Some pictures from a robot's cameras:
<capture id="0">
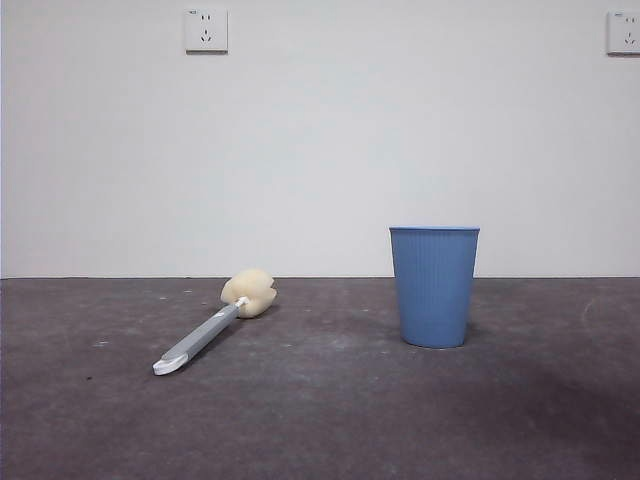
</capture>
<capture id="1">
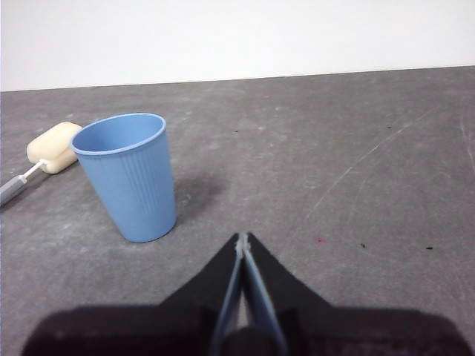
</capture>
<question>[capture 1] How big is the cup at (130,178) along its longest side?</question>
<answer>approximately 121 mm</answer>
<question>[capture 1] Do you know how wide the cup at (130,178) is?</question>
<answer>approximately 67 mm</answer>
